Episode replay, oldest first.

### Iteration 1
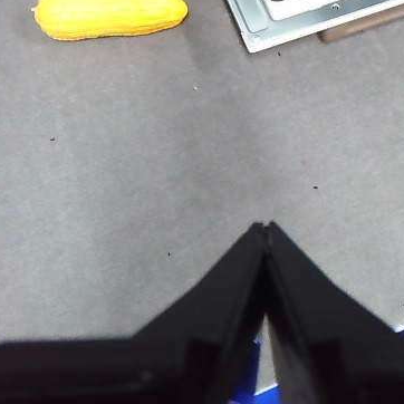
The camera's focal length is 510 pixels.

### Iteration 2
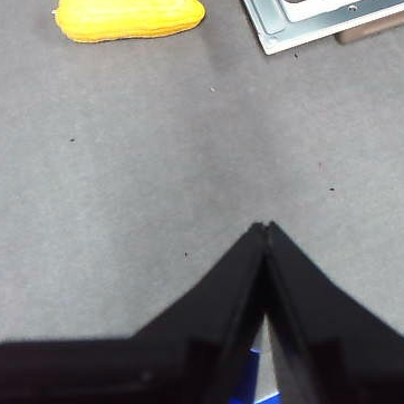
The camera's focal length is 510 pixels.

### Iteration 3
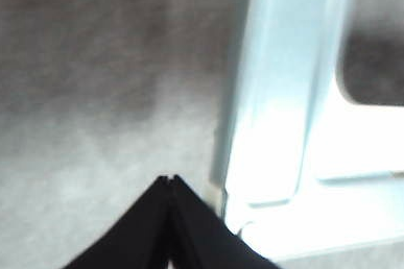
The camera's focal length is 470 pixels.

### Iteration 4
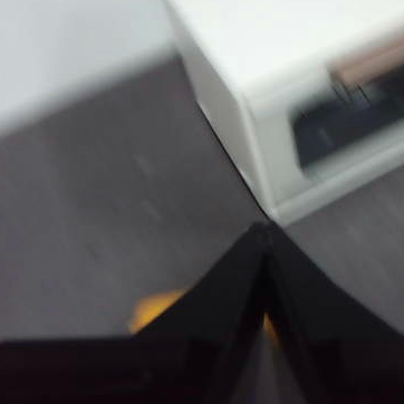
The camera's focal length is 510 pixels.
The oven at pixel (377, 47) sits 12.9 in from the gripper's fingertips.
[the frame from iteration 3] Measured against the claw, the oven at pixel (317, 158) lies right.
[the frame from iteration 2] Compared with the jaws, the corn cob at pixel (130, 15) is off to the left.
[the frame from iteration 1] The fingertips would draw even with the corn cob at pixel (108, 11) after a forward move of 14.3 in.
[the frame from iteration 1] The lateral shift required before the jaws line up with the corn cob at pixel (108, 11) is 5.5 in left.
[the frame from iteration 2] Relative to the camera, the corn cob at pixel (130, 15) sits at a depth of 18.2 in.
